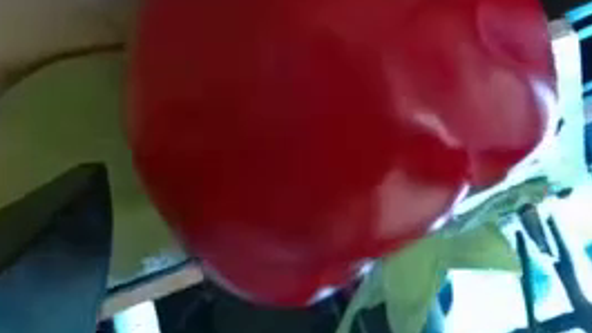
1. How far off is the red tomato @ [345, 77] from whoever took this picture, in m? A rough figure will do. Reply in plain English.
Maybe 0.10 metres.
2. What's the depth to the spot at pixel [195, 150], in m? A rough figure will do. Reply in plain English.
Around 0.11 metres.
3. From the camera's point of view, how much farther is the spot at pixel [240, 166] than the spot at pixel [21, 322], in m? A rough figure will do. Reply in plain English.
Estimated 0.03 metres.
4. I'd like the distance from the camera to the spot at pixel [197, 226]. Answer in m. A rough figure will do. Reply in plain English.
0.11 metres or so.
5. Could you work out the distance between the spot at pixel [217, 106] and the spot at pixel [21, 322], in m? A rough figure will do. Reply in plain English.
Around 0.04 metres.
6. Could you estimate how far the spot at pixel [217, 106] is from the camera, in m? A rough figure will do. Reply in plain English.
It's roughly 0.10 metres from the lens.
